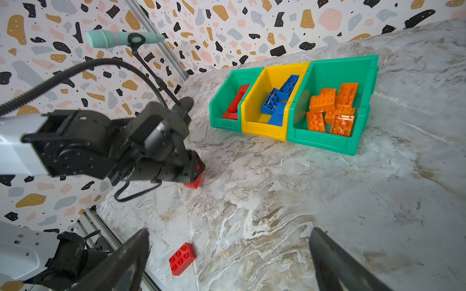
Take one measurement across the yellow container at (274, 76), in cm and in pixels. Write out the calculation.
Physical size ≈ 18.4 cm
Edge pixels: (259, 135), (281, 65)
Size in the image = √((281 − 259)² + (135 − 65)²) = 73 px
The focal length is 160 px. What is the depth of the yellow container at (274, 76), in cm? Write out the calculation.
Distance = focal length × physical size / size in the image = 160 × 18.4 / 73 = 40.3 cm
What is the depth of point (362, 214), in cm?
25.2
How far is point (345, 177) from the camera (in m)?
0.289
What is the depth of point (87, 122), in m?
0.214
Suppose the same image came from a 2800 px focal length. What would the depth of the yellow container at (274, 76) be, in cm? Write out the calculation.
Distance = focal length × physical size / size in the image = 2800 × 18.4 / 73 = 705.8 cm
